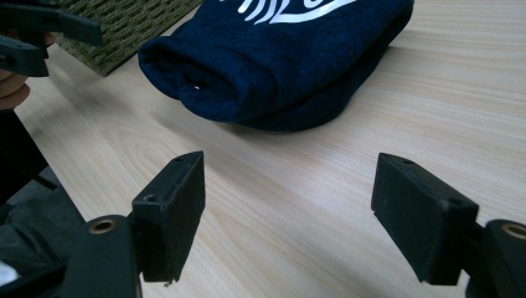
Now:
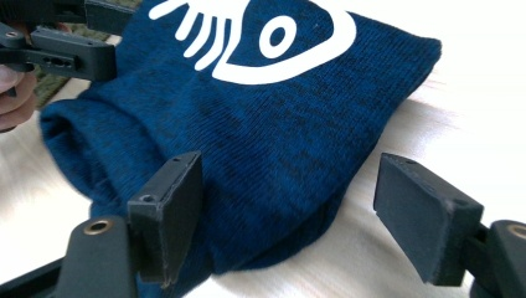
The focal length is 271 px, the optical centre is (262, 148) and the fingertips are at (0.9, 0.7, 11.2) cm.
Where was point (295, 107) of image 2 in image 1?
[327, 26]
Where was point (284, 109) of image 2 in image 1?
[320, 29]
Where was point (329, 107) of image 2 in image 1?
[348, 21]
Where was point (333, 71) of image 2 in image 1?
[351, 7]
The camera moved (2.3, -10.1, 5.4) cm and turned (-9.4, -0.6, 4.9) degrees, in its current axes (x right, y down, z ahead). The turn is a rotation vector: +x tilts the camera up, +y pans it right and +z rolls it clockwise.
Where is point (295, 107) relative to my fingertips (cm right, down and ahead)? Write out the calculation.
Match in image 1: (327, 26)
Lens distortion: small
Without the rotation = (327, 26) rotated by (9.4, 0.6, -4.9) degrees = (323, -39)
Parallax in y = -39 - 107 = -146 px
Pixels from centre = -39 - 148 = -187 px
Depth = (focal length * move down - pixels from centre * move ahead) / parallax = (271 * (-10.1) - (-187) * 5.4) / (-146) = (-2737.1 - (-1009.8)) / (-146) = -1727.3 / (-146) = 11.8 cm
Right of the camera = (x - centre x) * depth / focal length = (295 - 262) * 11.8 / 271 = 1.4 cm
Down from the camera = (y - centre y) * depth / focal length = (107 - 148) * 11.8 / 271 = -1.8 cm
Offset = (right, down, depth) - fingertips = (1.4, -1.8, 11.8) - (0.9, 0.7, 11.2) = (0.5, -2.5, 0.6) cm
If I closed now, would that point be between the fingertips? no
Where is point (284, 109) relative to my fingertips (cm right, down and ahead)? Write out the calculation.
Match in image 1: (320, 29)
Lens distortion: small
Without the rotation = (320, 29) rotated by (9.4, 0.6, -4.9) degrees = (315, -34)
Parallax in y = -34 - 109 = -143 px
Pixels from centre = -34 - 148 = -182 px
Depth = (focal length * move down - pixels from centre * move ahead) / parallax = (271 * (-10.1) - (-182) * 5.4) / (-143) = (-2737.1 - (-982.8)) / (-143) = -1754.3 / (-143) = 12.3 cm
Right of the camera = (x - centre x) * depth / focal length = (284 - 262) * 12.3 / 271 = 1.0 cm
Down from the camera = (y - centre y) * depth / focal length = (109 - 148) * 12.3 / 271 = -1.8 cm
Offset = (right, down, depth) - fingertips = (1.0, -1.8, 12.3) - (0.9, 0.7, 11.2) = (0.1, -2.5, 1.1) cm
If I closed now, would that point be between the fingertips? no
